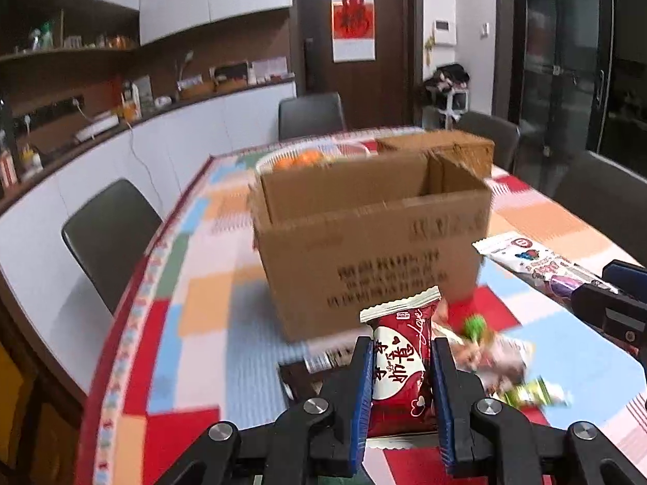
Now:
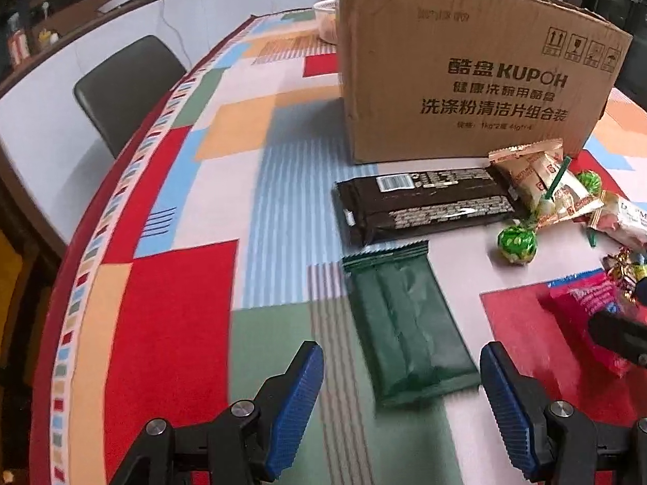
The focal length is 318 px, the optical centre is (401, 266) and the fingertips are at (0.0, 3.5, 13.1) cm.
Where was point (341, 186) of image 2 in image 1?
[282, 369]
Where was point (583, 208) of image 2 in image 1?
[462, 355]
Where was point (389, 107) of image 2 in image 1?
[304, 308]
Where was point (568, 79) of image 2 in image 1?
[439, 251]
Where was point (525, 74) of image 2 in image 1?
[400, 260]
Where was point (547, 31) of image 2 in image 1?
[408, 225]
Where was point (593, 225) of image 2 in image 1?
[474, 364]
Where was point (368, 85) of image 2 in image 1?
[285, 299]
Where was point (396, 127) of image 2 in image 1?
[313, 319]
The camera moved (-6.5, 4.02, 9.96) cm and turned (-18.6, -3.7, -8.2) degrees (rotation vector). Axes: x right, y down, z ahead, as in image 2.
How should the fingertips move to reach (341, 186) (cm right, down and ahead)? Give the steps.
Same point in image 1: (282, 369)
Lens distortion: too large to triangulate
Estimated depth ≈ 21.3 cm
Right of the camera ≈ -4.2 cm
Down from the camera ≈ -5.5 cm
From the fingertips = (right, down, depth) − fingertips = (-4.2, -5.5, 21.3) − (0.0, 3.5, 13.1) = (-4.2, -9.0, 8.2) cm
Between the fingers? no
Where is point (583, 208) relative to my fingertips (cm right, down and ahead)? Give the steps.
Same point in image 1: (462, 355)
Lens distortion: too large to triangulate
Estimated depth ≈ 20.7 cm
Right of the camera ≈ 13.6 cm
Down from the camera ≈ -4.3 cm
From the fingertips = (right, down, depth) − fingertips = (13.6, -4.3, 20.7) − (0.0, 3.5, 13.1) = (13.6, -7.8, 7.6) cm
Between the fingers? no
